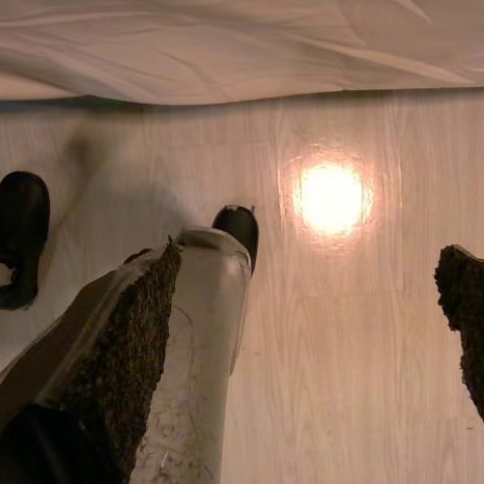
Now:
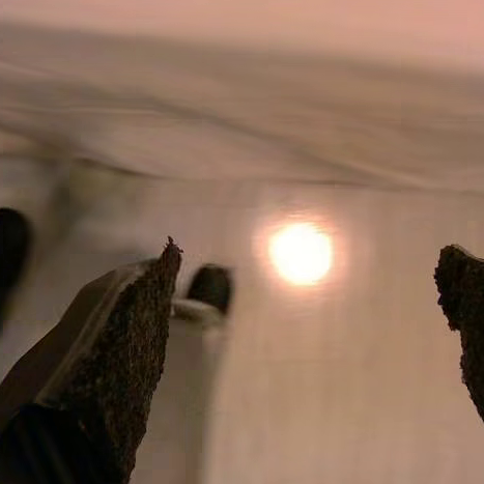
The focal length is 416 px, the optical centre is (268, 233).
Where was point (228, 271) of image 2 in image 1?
[251, 210]
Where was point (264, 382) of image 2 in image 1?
[301, 320]
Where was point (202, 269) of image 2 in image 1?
[224, 211]
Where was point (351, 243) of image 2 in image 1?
[379, 167]
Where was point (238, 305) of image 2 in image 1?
[265, 245]
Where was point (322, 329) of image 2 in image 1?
[356, 260]
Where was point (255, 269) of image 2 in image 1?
[280, 206]
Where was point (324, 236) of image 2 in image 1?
[350, 163]
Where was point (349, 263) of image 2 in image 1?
[379, 189]
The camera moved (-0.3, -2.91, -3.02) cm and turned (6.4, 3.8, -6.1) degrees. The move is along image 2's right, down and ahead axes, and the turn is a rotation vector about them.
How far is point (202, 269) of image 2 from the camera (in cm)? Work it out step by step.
In image 1: (224, 211)
Lens distortion: small
Without the rotation = (224, 211) rotated by (-6.4, -3.8, 6.1) degrees = (196, 251)
Disparity in y = 251 - 269 = -18 px
Pixels from centre = 251 - 233 = 18 px
Depth = (focal length · move down - pixels from centre · move ahead) / disparity = (416 · (-2.91) - 18 · (-3.02)) / (-18) = (-1210.56 - (-54.36)) / (-18) = -1156.2 / (-18) = 64.2 cm
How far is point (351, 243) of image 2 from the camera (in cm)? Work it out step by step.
In image 1: (379, 167)
Lens distortion: small
Without the rotation = (379, 167) rotated by (-6.4, -3.8, 6.1) degrees = (353, 225)
Disparity in y = 225 - 243 = -18 px
Pixels from centre = 225 - 233 = -8 px
Depth = (focal length · move down - pixels from centre · move ahead) / disparity = (416 · (-2.91) - (-8) · (-3.02)) / (-18) = (-1210.56 - 24.16) / (-18) = -1234.72 / (-18) = 68.6 cm
